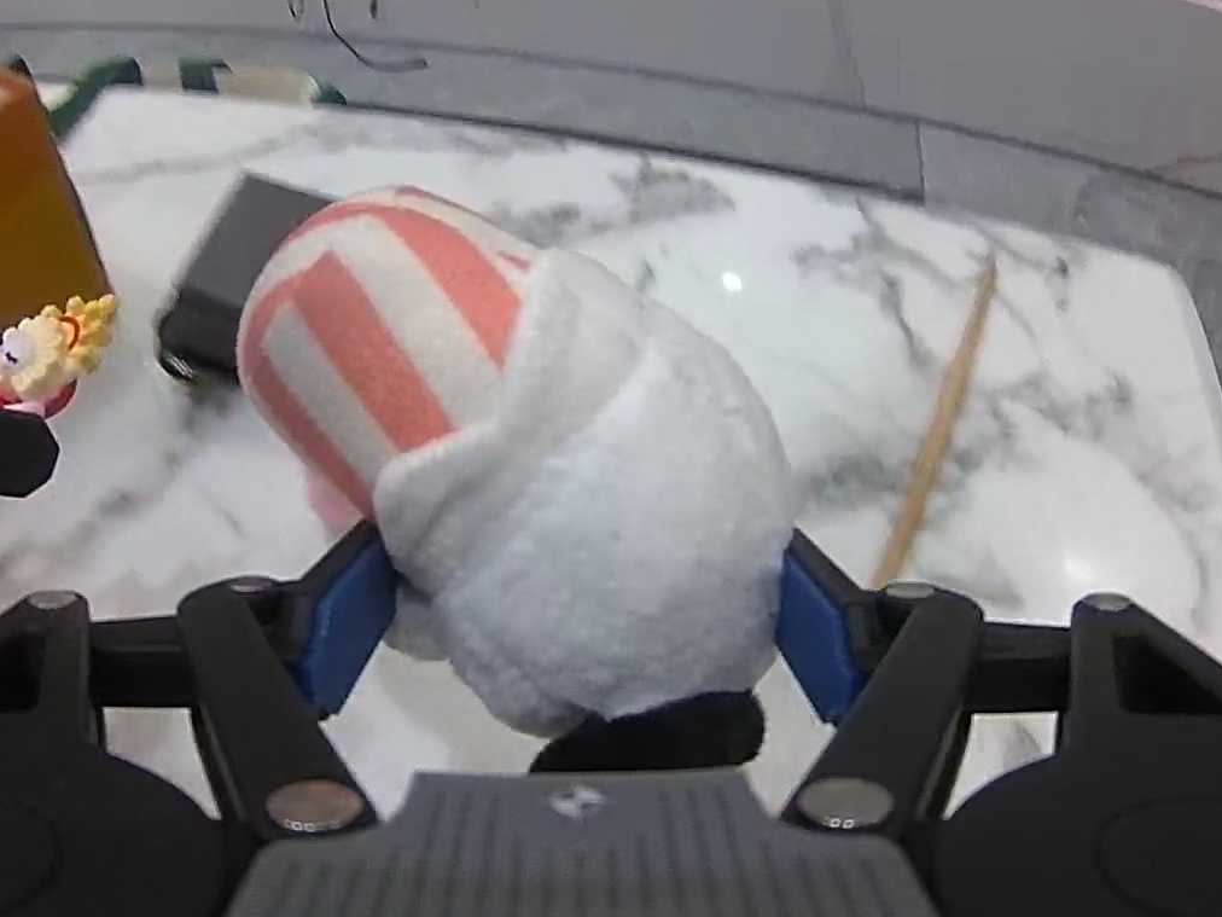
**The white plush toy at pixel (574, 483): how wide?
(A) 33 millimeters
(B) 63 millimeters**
(B)

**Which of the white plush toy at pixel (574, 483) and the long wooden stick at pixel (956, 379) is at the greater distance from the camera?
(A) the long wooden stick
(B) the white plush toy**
(A)

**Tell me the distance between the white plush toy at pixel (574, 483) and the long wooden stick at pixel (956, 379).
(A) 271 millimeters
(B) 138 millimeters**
(A)

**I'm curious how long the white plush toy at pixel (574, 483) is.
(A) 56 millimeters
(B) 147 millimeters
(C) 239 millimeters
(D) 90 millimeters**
(D)

